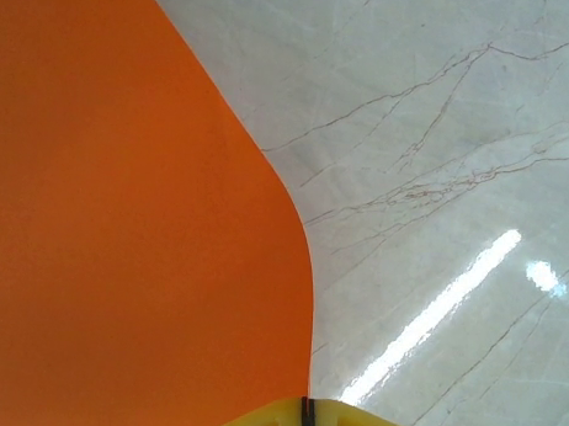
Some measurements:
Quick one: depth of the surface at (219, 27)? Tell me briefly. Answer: The z-distance from the camera to the surface at (219, 27) is 13.5 cm.
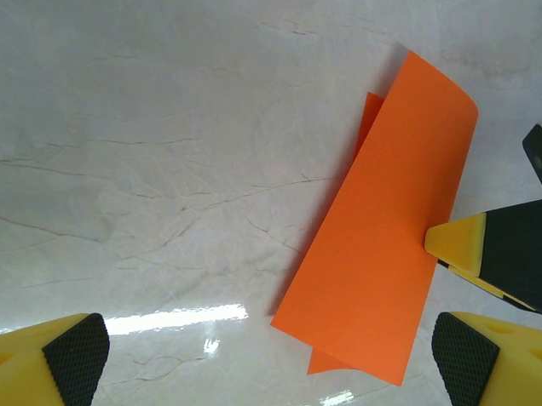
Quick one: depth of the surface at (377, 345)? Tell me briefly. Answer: The z-distance from the camera to the surface at (377, 345) is 21.3 cm.
